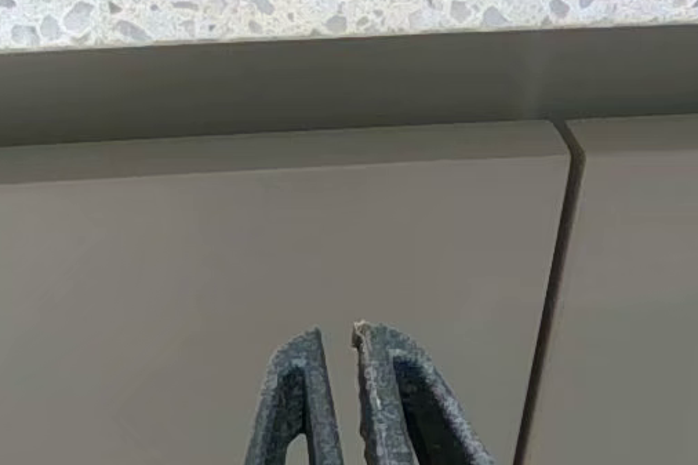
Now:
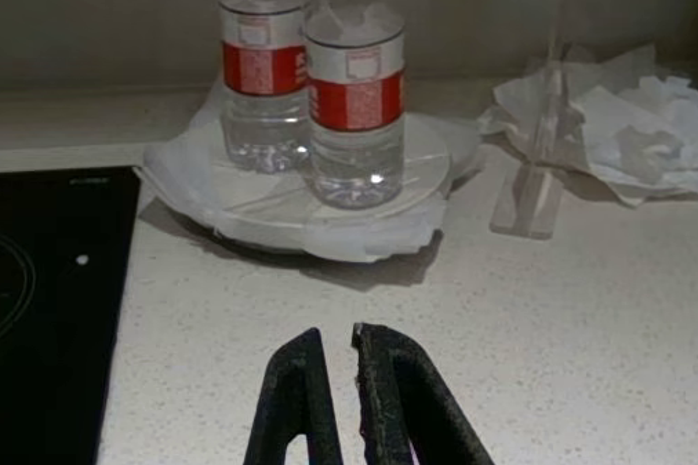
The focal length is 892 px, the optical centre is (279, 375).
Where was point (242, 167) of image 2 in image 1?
out of view
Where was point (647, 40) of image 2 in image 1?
out of view
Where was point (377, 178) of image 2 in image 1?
out of view
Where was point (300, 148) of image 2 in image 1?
out of view
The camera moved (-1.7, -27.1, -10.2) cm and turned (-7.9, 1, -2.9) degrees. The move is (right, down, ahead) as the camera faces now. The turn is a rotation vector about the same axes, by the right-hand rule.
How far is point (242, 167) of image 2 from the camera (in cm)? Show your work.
Match in image 1: out of view, so can't triangulate
Estimated depth ≈ 64.0 cm
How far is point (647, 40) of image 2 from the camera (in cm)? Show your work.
Match in image 1: out of view, so can't triangulate
Estimated depth ≈ 73.8 cm
